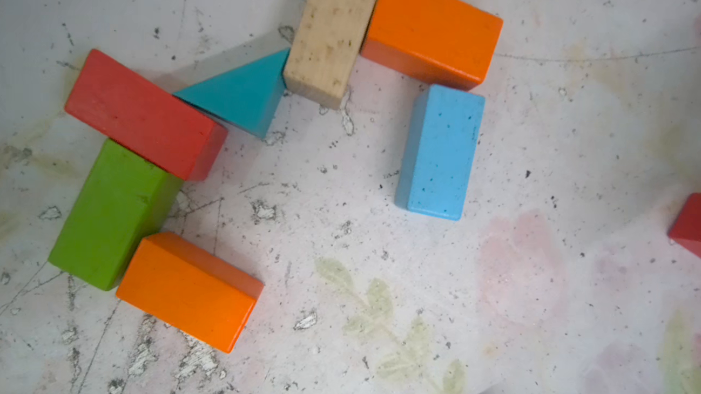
<question>How far does the teal triangle seen at 241,94 sit from the blue brick seen at 446,110? (Unit: metres)</question>
<answer>0.096</answer>
<question>Compute the real length of the green brick seen at 126,198. (Unit: metres)</question>
<answer>0.060</answer>
<question>Depth reading at the orange brick seen at 432,36? (Unit: metres)</question>
<answer>0.170</answer>
<question>How far off is the teal triangle from whoever took this picture? (Unit: metres)</question>
<answer>0.165</answer>
